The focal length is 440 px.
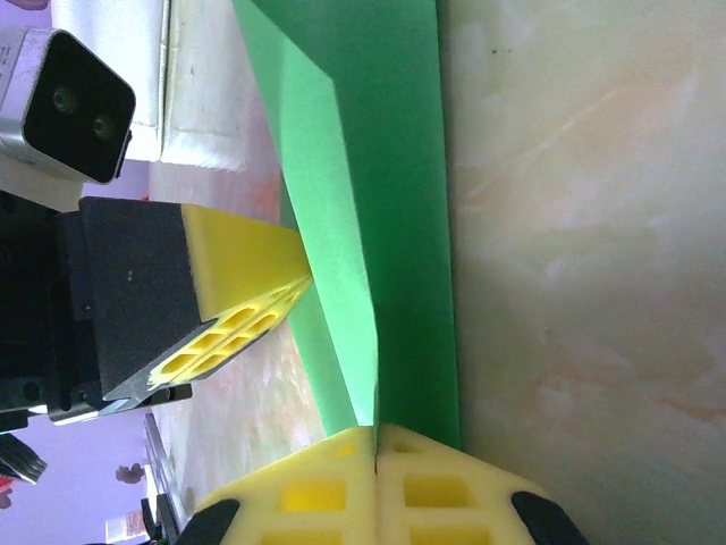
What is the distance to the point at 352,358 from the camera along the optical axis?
108 millimetres

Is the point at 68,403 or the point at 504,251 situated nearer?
the point at 504,251

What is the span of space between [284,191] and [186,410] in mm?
271

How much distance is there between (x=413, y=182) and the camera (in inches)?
3.53

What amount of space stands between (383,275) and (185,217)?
0.216ft

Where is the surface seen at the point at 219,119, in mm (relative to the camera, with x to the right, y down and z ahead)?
(-85, -89, 254)

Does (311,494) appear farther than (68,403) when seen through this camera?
No

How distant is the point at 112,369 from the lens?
0.119m

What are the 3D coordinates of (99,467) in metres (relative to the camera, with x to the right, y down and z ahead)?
(-0.392, 0.285, 0.642)

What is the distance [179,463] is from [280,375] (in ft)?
0.984

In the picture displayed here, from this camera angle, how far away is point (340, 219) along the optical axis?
3.88 inches

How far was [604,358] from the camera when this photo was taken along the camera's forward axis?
0.209ft

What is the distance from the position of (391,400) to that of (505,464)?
0.025m

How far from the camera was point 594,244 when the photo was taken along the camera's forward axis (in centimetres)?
6.5

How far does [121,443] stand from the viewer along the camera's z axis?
2.152 ft

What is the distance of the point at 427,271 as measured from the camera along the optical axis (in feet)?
0.293

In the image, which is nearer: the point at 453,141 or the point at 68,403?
the point at 453,141

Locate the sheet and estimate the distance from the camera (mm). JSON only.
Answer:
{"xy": [386, 227], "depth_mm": 91}
